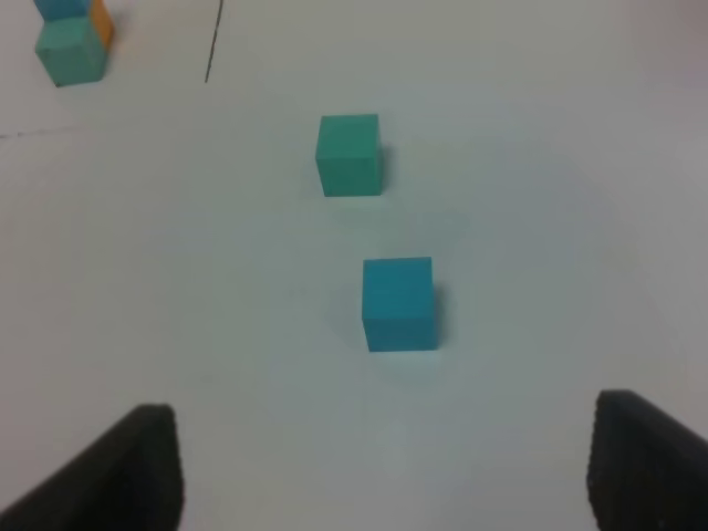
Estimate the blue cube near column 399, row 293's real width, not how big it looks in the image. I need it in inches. around 1.5 inches
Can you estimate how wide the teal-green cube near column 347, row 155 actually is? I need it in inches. around 1.7 inches
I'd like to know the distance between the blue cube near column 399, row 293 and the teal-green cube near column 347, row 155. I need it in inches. around 4.5 inches
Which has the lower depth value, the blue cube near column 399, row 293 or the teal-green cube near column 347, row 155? the blue cube
